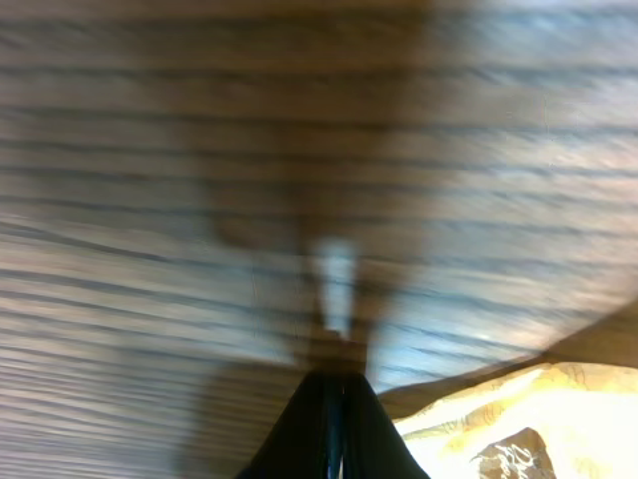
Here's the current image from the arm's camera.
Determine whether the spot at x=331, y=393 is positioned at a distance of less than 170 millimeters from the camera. Yes.
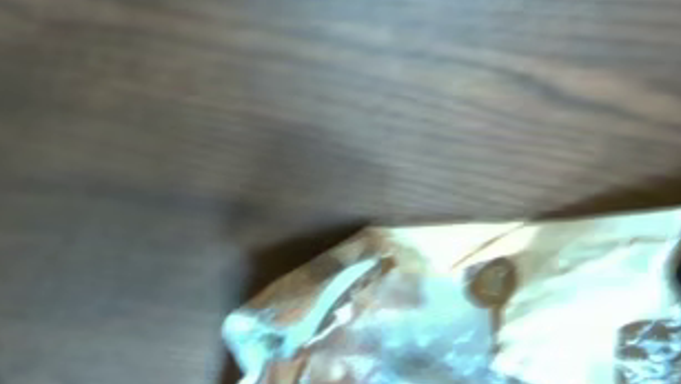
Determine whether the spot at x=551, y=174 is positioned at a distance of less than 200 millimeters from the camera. No.
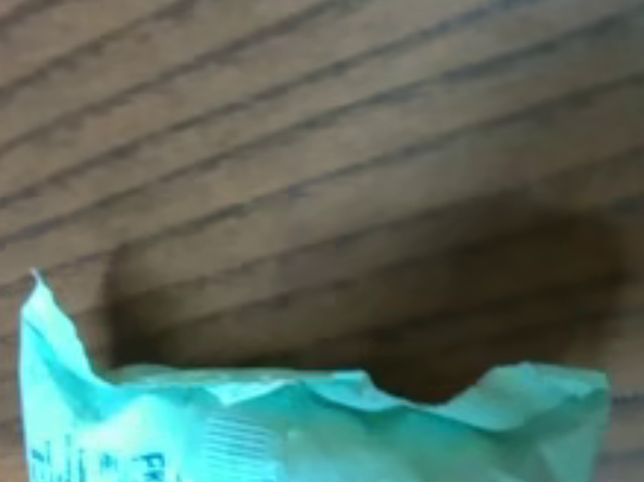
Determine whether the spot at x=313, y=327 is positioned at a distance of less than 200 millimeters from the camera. Yes.
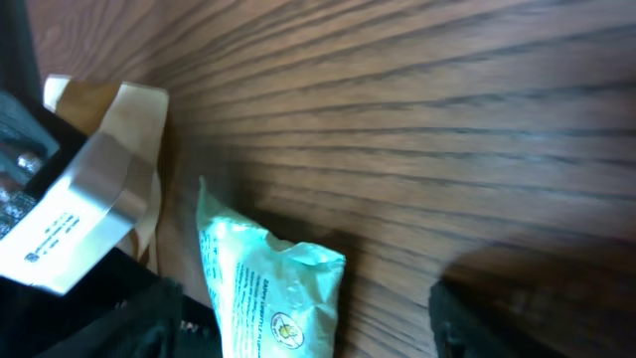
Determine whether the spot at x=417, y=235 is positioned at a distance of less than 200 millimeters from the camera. Yes.
